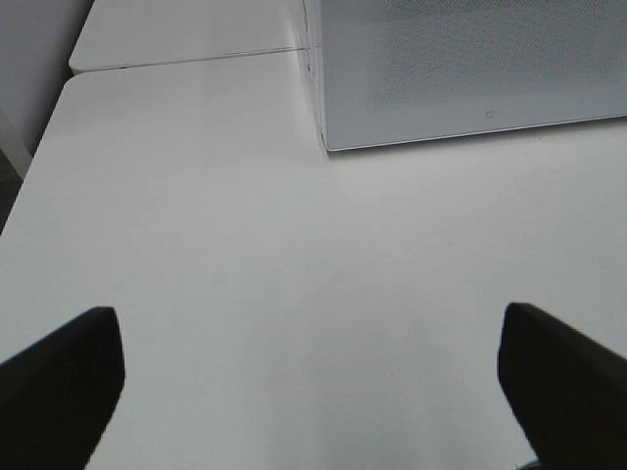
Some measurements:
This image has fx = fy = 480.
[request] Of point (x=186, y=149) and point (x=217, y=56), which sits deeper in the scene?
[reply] Point (x=217, y=56)
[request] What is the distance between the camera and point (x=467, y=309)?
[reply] About 15.4 in
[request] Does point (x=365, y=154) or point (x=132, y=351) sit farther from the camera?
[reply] Point (x=365, y=154)
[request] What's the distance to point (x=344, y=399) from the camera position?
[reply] About 13.9 in
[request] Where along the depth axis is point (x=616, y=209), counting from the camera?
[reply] About 17.6 in
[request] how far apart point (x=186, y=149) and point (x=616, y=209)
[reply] About 17.4 in
